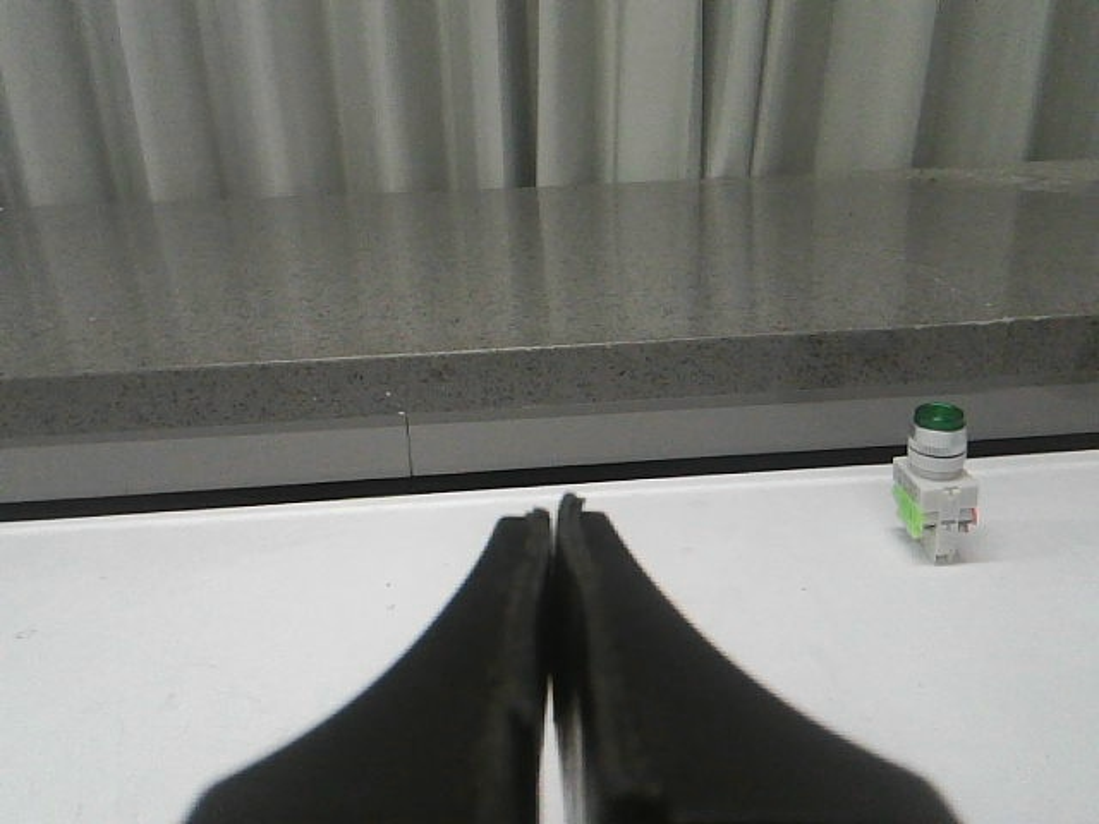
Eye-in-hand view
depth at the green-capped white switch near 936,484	43.2 cm
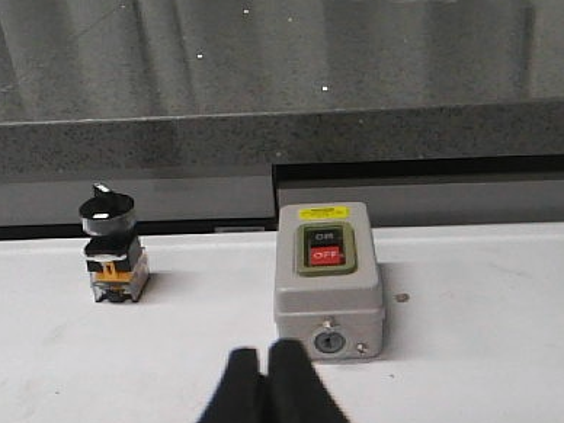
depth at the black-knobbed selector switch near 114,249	44.7 cm
